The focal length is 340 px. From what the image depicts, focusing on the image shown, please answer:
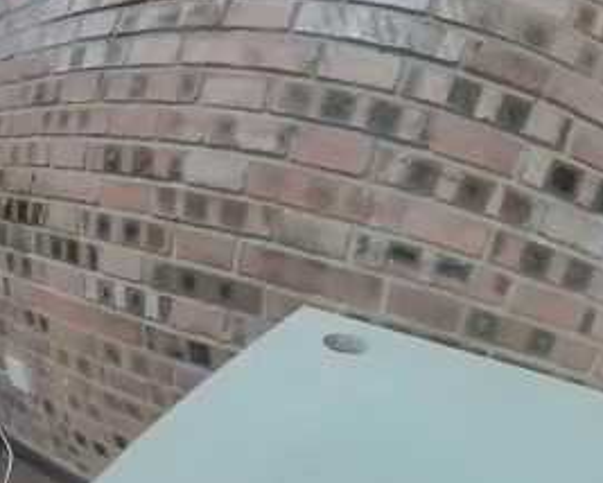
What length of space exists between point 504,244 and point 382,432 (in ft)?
1.054

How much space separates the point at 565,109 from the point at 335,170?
0.327 metres

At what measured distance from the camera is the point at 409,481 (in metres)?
0.192

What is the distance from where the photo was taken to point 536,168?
40.4cm

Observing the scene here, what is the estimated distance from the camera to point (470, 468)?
7.99 inches

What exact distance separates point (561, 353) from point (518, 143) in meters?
0.323

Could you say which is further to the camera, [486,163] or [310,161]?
[310,161]

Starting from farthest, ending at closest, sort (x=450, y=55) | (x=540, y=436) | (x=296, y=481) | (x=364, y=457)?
(x=450, y=55)
(x=540, y=436)
(x=364, y=457)
(x=296, y=481)

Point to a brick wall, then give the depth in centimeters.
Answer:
(421, 82), 46.0 centimeters

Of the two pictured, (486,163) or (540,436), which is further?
(486,163)

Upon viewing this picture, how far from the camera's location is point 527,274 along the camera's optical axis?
0.412 m

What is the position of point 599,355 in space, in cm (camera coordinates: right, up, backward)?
(44.6, -15.0, -36.5)

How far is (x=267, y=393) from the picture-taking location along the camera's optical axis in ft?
0.972

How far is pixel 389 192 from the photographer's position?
48.4 cm

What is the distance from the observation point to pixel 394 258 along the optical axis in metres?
0.487

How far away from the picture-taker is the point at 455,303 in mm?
456

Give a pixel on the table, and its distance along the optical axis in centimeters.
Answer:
(310, 448), 22.8 centimeters

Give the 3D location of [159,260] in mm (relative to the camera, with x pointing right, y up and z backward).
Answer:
(-245, -23, -641)

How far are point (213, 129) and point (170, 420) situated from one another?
0.443 metres
